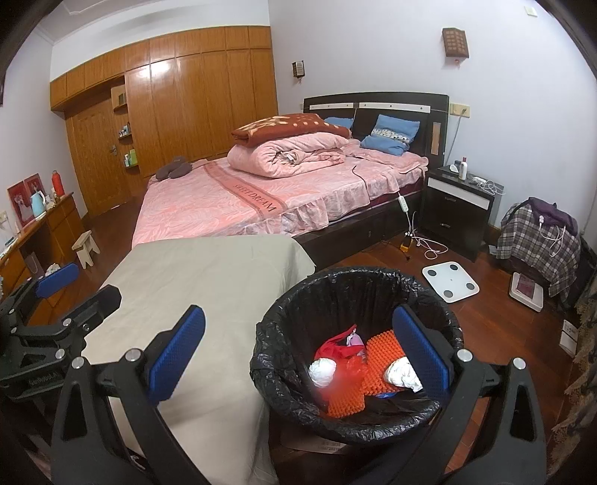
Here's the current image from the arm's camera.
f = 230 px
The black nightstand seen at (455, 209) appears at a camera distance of 117 centimetres.
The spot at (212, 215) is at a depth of 96 centimetres.
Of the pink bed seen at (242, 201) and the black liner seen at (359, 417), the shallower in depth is the black liner.
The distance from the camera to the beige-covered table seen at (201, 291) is 47 centimetres.
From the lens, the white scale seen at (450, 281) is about 104 centimetres away.
